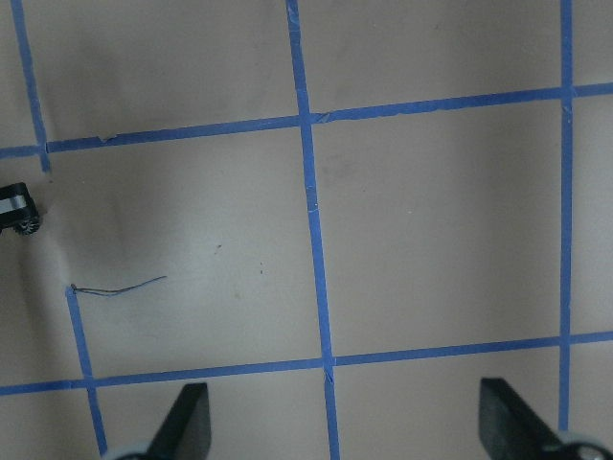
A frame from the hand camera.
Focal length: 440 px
What is the depth value of point (564, 373)? I'd estimate 45.3 centimeters.
How far is point (103, 273) from where the picture was taken? I'd say 43.5 centimeters.
What depth does the camera see point (594, 111) at? Point (594, 111) sits about 40.6 centimeters away.
Could you estimate how far point (188, 94) is from the camera? I'd say 40.4 centimeters.
Looking at this photo, what's the depth of point (482, 222)? 42.5 centimeters or so.
Less than 30 centimeters from the camera: is that where point (383, 209) is? (Y/N) N.
